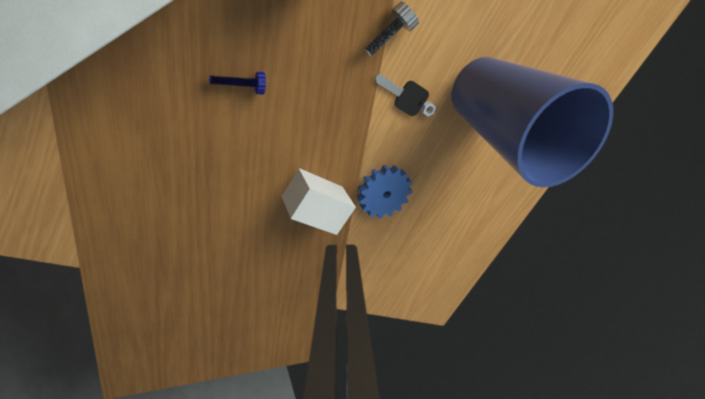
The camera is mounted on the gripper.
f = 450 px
Could you estimate how much farther the gear near [384, 191] is from the camera than the bolt near [243, 81]? Round it. -> 9 cm
What depth does the camera see the nut near [430, 110] at? Round it. -> 36 cm
I'd like to know which is nearer the camera: the key near [406, 95] or the cup near [515, 106]. -> the cup
The block near [317, 202] from the gear near [384, 191], distance? Round it. -> 7 cm
